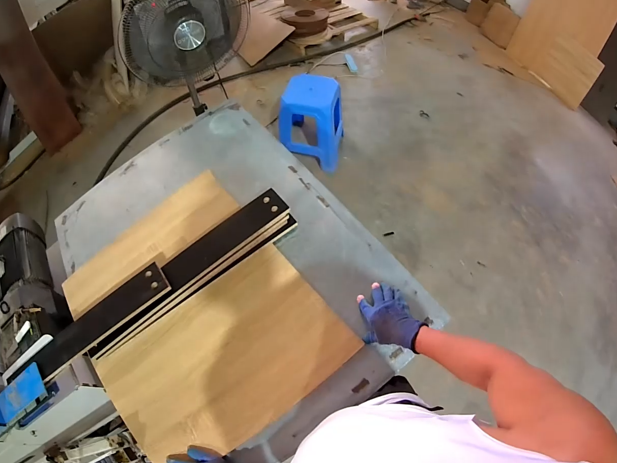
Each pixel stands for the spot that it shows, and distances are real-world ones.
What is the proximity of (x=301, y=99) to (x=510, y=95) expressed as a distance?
6.641 feet

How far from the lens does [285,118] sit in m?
1.50

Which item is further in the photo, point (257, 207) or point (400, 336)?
point (257, 207)

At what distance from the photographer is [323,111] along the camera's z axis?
148.4 centimetres

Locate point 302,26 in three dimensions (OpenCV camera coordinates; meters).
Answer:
(-0.063, -1.561, 2.018)

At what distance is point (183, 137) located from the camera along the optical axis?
925mm

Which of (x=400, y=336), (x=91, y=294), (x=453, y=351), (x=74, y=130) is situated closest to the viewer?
(x=453, y=351)

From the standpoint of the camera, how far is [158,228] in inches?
30.16

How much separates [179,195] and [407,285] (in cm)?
65.1

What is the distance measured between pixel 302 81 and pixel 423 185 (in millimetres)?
944

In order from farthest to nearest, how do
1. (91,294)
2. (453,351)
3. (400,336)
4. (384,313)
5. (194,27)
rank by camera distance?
(194,27) > (91,294) > (384,313) > (400,336) > (453,351)

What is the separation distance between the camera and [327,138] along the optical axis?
1584mm

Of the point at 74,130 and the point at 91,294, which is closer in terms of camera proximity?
the point at 91,294

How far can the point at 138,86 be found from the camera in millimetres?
2007

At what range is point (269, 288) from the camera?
713mm

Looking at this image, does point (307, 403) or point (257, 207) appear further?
point (257, 207)

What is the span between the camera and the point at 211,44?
1852 mm

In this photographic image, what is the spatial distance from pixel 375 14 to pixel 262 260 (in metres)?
2.79

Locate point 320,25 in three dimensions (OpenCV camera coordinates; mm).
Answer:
(79, -1617, 2082)

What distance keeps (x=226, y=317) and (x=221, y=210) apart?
0.28 metres

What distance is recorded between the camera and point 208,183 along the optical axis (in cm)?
84.6

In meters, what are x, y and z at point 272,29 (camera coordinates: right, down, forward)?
(-0.295, -1.553, 2.048)

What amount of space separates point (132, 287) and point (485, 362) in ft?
2.26
